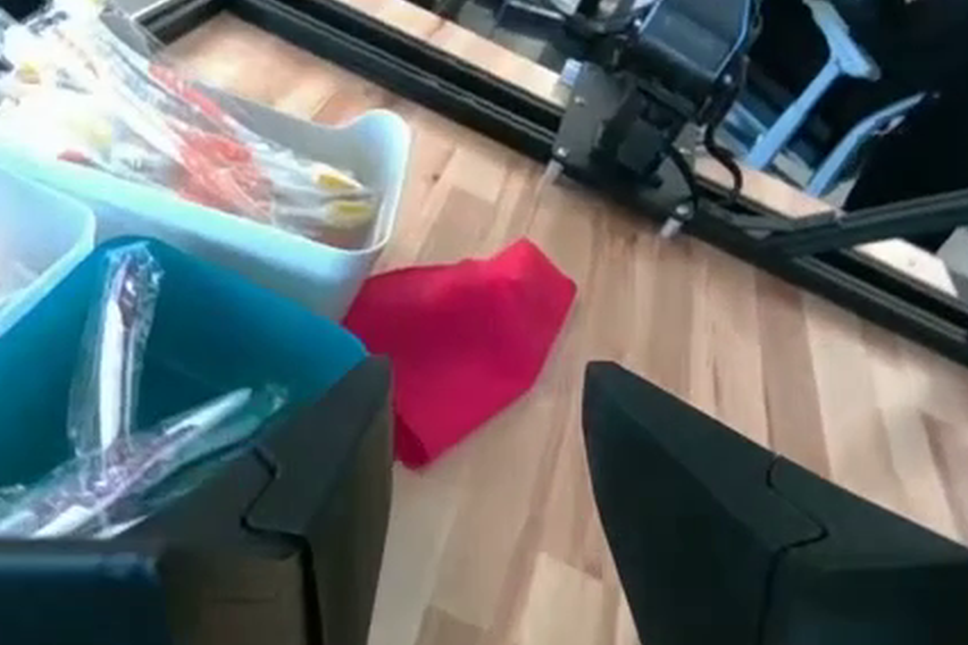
<question>In what sideways direction, relative to this photo, does the white bin near <312, 271> have to be moved to line up with the gripper?
Options: left | right</question>
<answer>right</answer>
<question>Can you tell if the teal plastic bin near <235, 339> is to the left of your hand?
Options: Yes | No</question>
<answer>Yes</answer>
